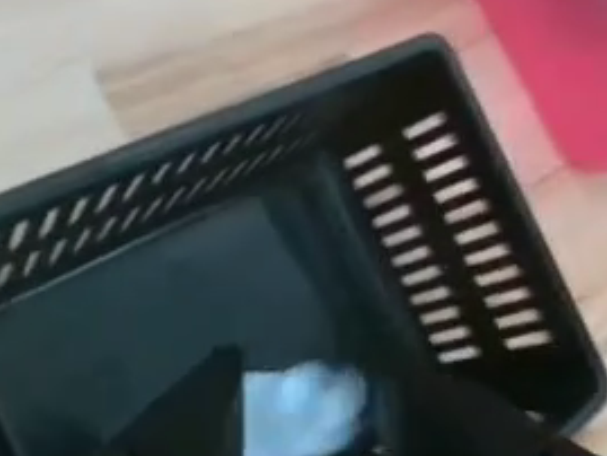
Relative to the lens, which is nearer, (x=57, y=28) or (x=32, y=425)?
(x=32, y=425)

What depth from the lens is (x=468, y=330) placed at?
0.228 metres

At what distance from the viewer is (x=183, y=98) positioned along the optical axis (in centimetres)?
21.9

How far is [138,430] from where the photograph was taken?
7.4 cm

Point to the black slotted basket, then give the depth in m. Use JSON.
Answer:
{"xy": [429, 222], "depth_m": 0.224}

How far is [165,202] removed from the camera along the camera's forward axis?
18.4 centimetres

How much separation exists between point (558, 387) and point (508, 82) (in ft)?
0.463

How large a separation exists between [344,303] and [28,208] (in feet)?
0.389

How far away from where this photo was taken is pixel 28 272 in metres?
0.163

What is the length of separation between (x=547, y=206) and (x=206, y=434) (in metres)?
0.252

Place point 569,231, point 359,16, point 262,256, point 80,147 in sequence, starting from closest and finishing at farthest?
point 80,147, point 262,256, point 359,16, point 569,231

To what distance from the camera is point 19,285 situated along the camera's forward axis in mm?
169

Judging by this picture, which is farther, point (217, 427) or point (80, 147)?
point (80, 147)

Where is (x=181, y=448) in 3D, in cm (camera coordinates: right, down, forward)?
(-1.2, 2.1, 7.0)

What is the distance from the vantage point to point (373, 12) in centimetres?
27.2

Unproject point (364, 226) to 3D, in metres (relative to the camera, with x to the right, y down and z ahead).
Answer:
(0.019, 0.000, 0.237)

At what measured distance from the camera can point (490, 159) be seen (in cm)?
20.7

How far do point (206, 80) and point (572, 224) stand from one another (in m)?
0.167
